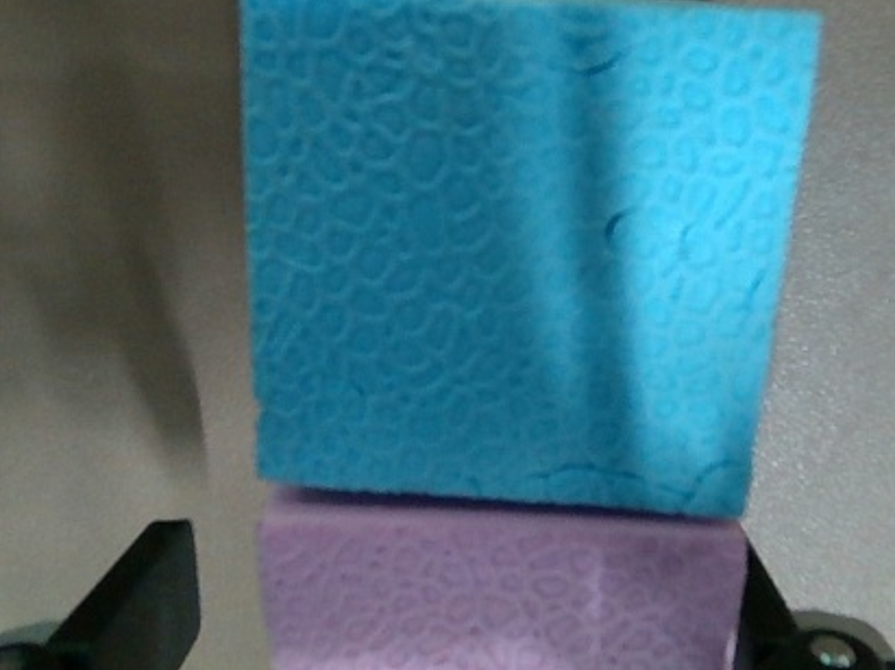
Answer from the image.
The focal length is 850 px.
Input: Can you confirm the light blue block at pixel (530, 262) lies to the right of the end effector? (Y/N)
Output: Y
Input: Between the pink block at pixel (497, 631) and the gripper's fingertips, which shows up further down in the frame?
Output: the pink block at pixel (497, 631)
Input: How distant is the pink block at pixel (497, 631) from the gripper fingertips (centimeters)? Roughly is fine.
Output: 6 cm
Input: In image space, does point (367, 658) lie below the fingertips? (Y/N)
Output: Y
